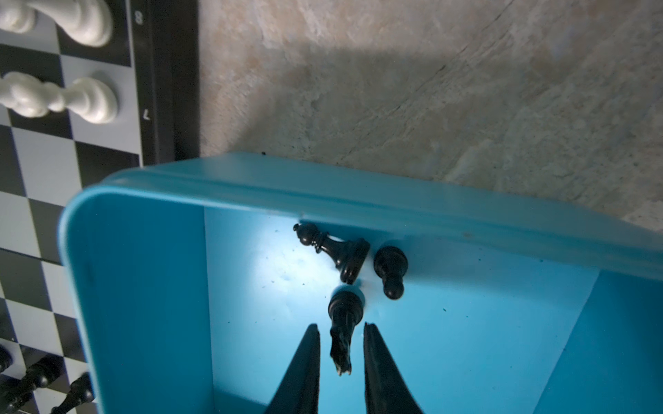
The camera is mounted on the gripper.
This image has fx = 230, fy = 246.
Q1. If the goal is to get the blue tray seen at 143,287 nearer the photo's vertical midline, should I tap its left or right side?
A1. left

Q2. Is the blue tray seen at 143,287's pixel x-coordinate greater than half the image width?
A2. no

